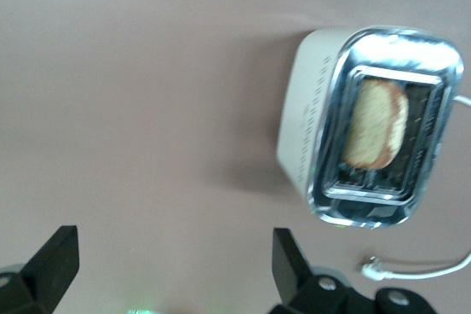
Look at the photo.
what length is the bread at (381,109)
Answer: 0.110 meters
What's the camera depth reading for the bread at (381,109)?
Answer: 0.383 meters
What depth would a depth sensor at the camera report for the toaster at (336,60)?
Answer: 0.379 meters
